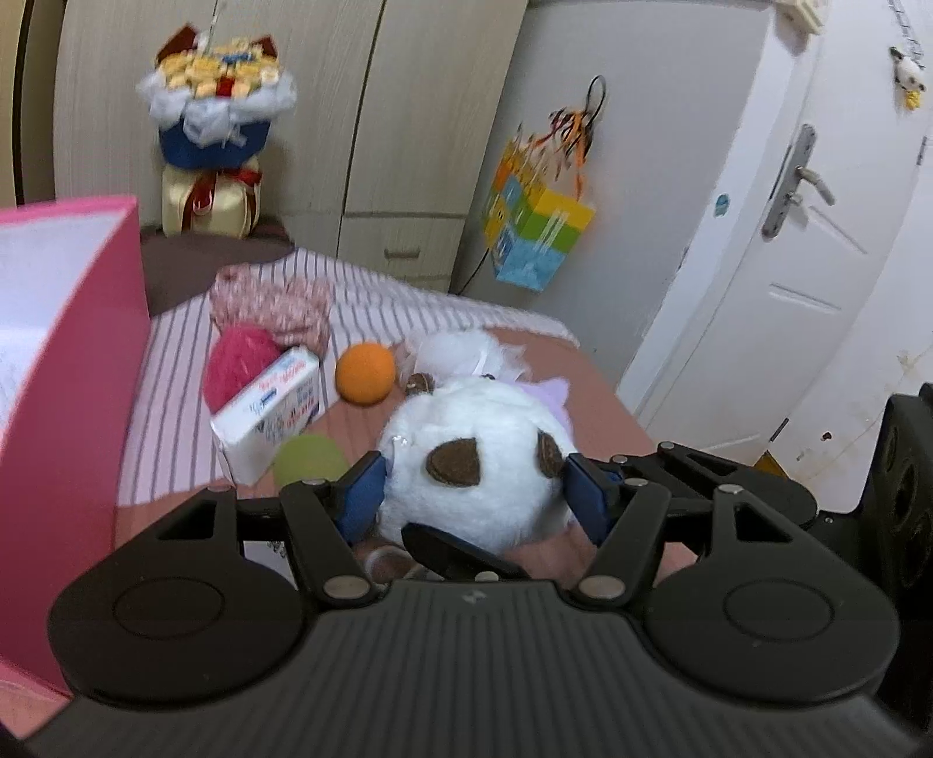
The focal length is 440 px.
Splitting the picture with one vertical line so the tissue pack and the white fluffy toy land on different sides, which side gets the white fluffy toy: left or right? right
If a person looks straight into the lens, is the white fluffy toy on their right side relative to the tissue pack? no
If you stood in front of the camera looking at it, would the green ball at (309, 461) be on your right? yes
If a printed copy of the photo were rotated by 180 degrees twice, where would the green ball at (309, 461) be, left or right? left
